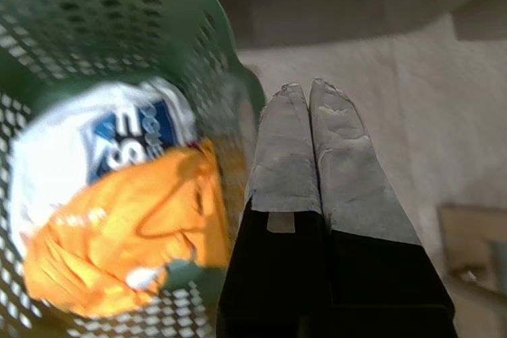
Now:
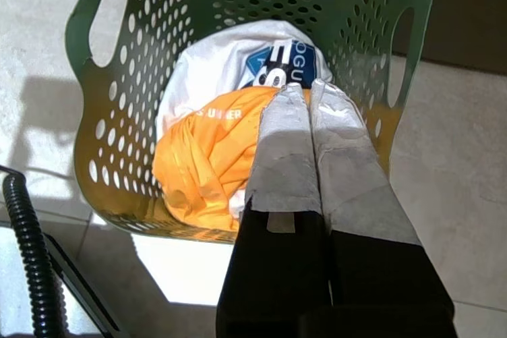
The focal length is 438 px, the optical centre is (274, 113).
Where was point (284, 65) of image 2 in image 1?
[135, 133]
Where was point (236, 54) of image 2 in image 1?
[78, 132]
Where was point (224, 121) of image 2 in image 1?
[89, 224]
